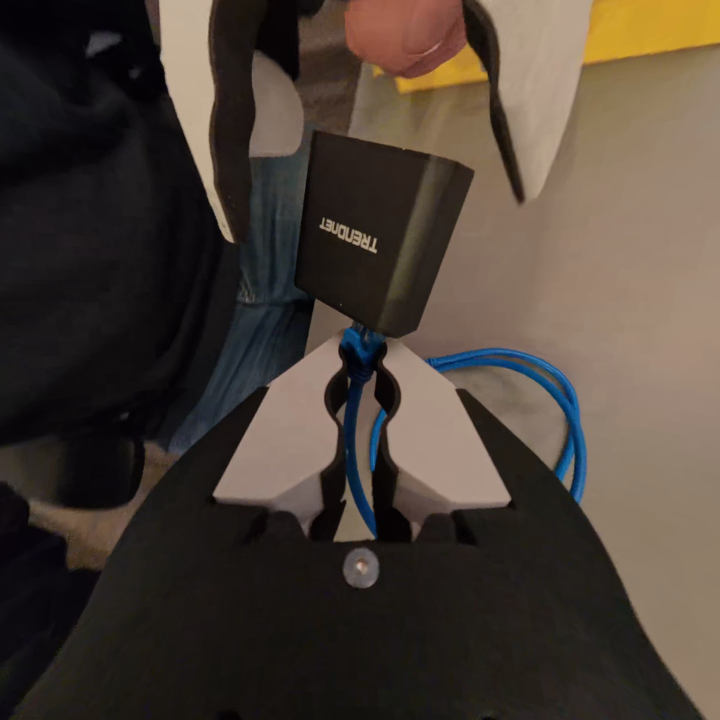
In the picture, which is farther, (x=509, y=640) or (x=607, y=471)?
(x=607, y=471)

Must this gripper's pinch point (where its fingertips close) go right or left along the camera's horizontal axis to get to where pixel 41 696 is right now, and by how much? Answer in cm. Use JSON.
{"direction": "left", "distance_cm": 4.3}

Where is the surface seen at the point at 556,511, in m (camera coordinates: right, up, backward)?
(0.040, -0.031, -0.062)

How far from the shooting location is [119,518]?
1260mm

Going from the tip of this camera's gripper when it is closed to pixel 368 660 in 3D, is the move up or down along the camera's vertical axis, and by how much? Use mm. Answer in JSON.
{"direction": "down", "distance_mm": 55}

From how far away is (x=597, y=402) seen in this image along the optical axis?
0.223 meters

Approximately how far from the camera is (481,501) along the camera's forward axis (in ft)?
0.210

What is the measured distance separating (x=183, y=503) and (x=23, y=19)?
0.369 meters

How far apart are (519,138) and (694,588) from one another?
0.951 ft

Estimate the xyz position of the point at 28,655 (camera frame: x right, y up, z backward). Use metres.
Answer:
(-0.196, -0.175, -0.179)

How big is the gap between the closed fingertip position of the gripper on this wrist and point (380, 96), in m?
0.323

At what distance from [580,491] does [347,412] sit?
7.29 inches

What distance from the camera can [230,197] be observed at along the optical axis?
0.346 ft

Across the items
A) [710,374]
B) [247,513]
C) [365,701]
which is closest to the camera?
[365,701]

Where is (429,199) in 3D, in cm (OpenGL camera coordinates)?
(1.8, 4.2, -7.9)

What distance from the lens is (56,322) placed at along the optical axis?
0.773 feet

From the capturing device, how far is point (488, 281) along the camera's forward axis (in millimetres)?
262

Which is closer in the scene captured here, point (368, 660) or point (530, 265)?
point (368, 660)

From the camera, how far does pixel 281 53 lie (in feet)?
0.377

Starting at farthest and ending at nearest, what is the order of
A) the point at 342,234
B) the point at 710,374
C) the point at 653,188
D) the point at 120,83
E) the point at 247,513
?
1. the point at 120,83
2. the point at 653,188
3. the point at 710,374
4. the point at 342,234
5. the point at 247,513

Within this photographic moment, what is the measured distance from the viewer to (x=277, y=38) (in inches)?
4.35

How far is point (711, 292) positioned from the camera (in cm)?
21.2

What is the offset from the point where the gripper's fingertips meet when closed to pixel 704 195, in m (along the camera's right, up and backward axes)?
(0.253, 0.106, -0.070)

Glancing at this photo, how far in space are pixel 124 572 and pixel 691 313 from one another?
327 millimetres

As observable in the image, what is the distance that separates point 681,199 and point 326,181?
0.954 ft

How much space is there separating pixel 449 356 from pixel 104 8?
0.392m
